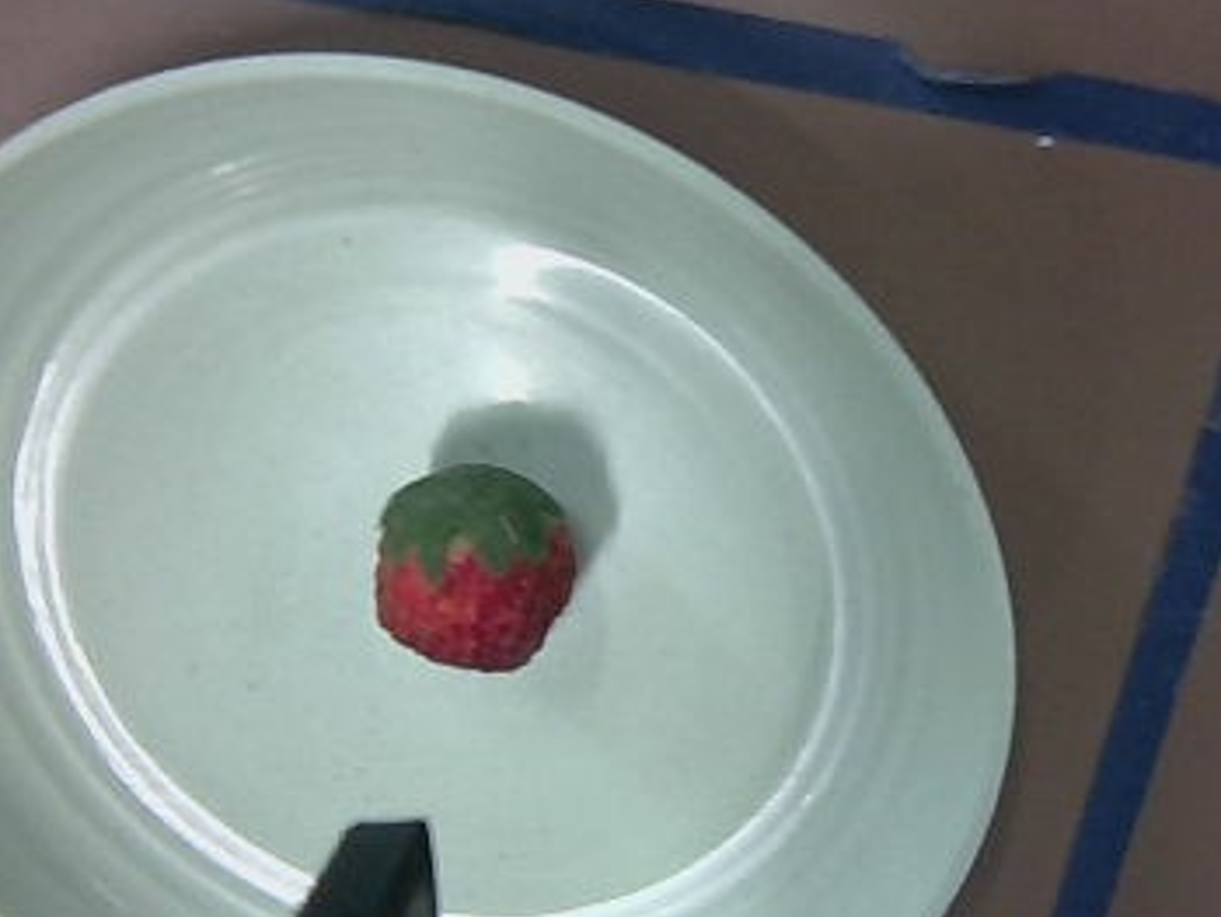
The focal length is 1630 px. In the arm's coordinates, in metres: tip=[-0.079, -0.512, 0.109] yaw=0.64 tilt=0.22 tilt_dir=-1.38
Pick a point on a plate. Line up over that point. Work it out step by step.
Plate: pixel (137, 381)
Where the gripper would land: (953, 479)
Error right in the image ≈ -0.133 m
Error up in the image ≈ 0.007 m
Image right, in the arm's axes = (cos(yaw), sin(yaw)) = (cos(0.64), sin(0.64)) = (0.802, 0.597)
Image up, in the arm's axes = (-sin(yaw), cos(yaw)) = (-0.597, 0.802)
Move = error right × image right + error up × image up = -0.133 × (0.802, 0.597) + 0.007 × (-0.597, 0.802) = (-0.111, -0.074) m
New position = tip + move = (-0.079, -0.512) + (-0.111, -0.074) = (-0.190, -0.586) m
Length of the move = √((-0.111)² + (-0.074)²) = 0.133 m
Lined up before the move (within 0.02 m)? 0.133 ≥ 0.02, so no
